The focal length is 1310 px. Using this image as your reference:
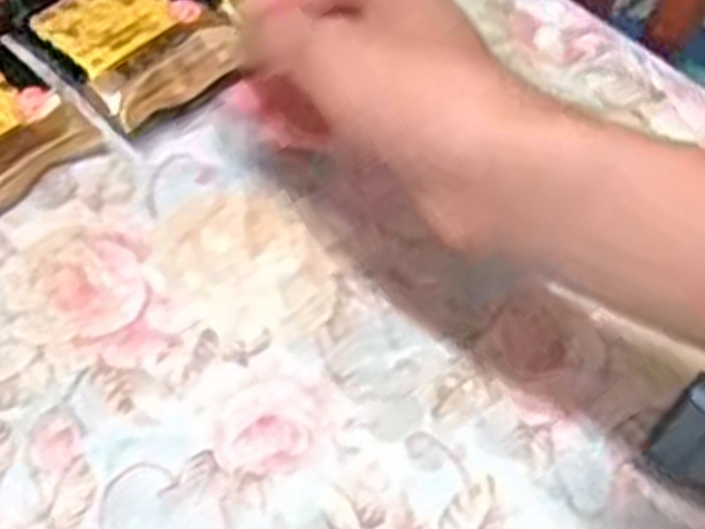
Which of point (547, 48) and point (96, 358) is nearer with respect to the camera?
point (96, 358)

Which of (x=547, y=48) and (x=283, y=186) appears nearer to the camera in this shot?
(x=283, y=186)

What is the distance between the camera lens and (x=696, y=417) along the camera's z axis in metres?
0.382

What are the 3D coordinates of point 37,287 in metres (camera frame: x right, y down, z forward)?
(-0.122, 0.009, 0.498)

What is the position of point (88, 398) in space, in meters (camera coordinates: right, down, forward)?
(-0.097, 0.049, 0.474)

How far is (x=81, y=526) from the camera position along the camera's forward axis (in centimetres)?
44.6

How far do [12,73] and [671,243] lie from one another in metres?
0.290

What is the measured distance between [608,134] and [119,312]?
0.202 metres

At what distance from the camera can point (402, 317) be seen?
0.524 metres

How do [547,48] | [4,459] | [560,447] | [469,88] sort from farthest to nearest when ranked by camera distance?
[547,48] → [560,447] → [4,459] → [469,88]

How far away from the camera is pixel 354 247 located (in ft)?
1.783

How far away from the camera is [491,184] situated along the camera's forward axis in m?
0.410

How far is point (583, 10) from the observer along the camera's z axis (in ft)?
2.096

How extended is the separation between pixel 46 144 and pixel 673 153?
25.4 cm

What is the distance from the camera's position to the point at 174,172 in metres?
0.547

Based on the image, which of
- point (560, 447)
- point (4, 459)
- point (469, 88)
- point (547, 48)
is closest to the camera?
point (469, 88)

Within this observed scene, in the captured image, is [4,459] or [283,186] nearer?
[4,459]

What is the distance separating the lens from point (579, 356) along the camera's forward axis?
528mm

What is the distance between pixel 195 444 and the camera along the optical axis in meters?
0.474

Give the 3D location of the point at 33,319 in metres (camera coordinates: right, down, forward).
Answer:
(-0.122, 0.021, 0.490)

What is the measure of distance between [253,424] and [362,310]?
0.070 m

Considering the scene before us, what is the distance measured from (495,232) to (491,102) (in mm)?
40

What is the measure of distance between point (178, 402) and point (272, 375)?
39 mm
